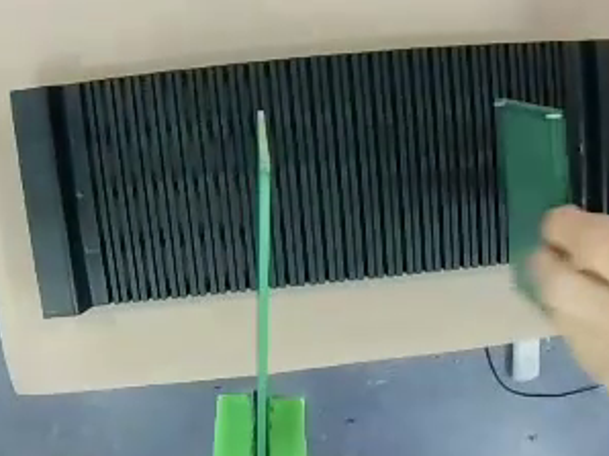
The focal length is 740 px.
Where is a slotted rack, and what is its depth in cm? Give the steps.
Pixel: (309, 197)
Edge pixels: (316, 56), (342, 281)
Size in the image = sqrt((342 - 316)**2 + (281 - 56)**2) = 226 px
Real size ~ 17.7 cm
Depth = focal length * real size / size in the image = 740 * 17.7 / 226 = 58.0 cm
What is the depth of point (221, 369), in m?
0.617
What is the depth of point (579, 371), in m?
1.587
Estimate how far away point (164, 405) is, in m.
1.589
